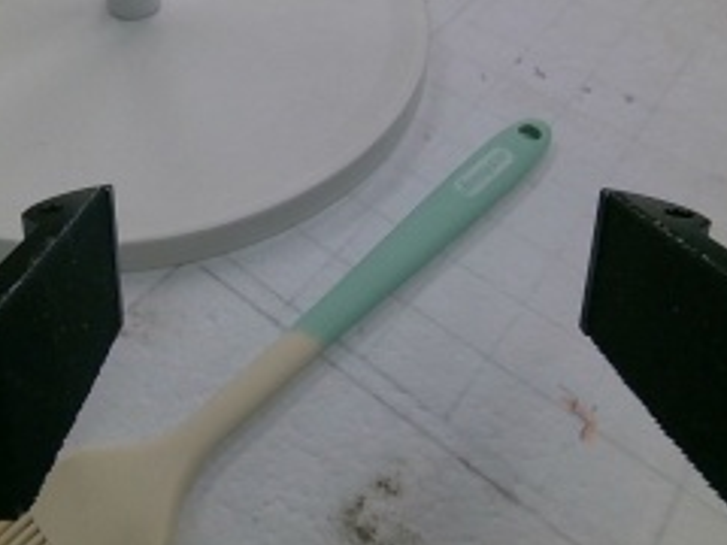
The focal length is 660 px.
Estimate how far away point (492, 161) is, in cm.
19.6
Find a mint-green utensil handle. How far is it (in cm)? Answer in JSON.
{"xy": [486, 177], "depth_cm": 19.2}
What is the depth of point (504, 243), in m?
0.184
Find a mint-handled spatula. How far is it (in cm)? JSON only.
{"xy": [101, 516], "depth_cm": 13.2}
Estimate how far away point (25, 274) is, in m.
0.076
